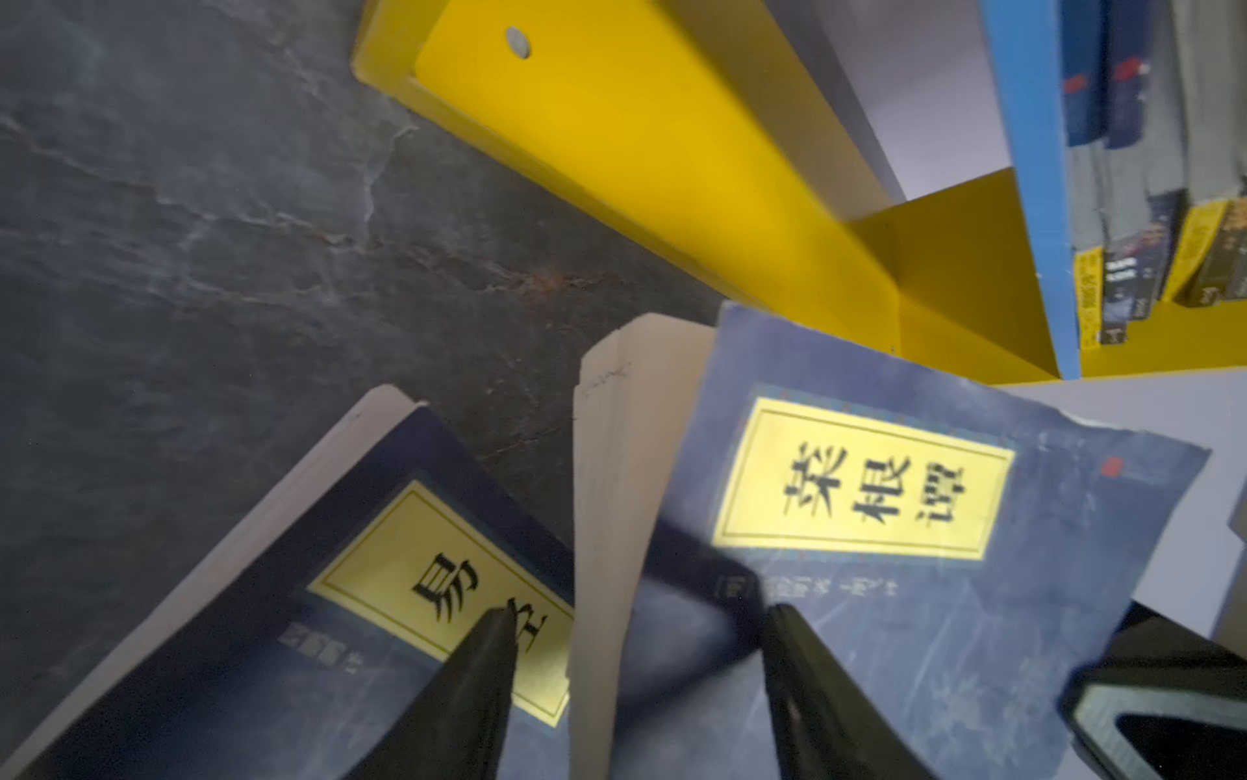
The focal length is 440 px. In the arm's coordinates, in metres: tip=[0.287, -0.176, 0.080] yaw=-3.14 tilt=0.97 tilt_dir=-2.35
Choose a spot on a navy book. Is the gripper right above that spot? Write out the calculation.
Navy book: pixel (275, 689)
Going straight down, the gripper lands at: (627, 638)
Error right in the image ≈ -0.051 m
Error up in the image ≈ -0.011 m
Image right, in the arm's axes = (cos(yaw), sin(yaw)) = (cos(-3.14), sin(-3.14)) = (-1.000, -0.002)
Image up, in the arm's axes = (-sin(yaw), cos(yaw)) = (0.002, -1.000)
Move = error right × image right + error up × image up = -0.051 × (-1.000, -0.002) + (-0.011) × (0.002, -1.000) = (0.051, 0.011) m
New position = tip + move = (0.287, -0.176) + (0.051, 0.011) = (0.338, -0.165) m
Length of the move = √(0.051² + 0.011²) = 0.052 m
Lined up (within 0.02 m)? 0.052 ≥ 0.02, so no
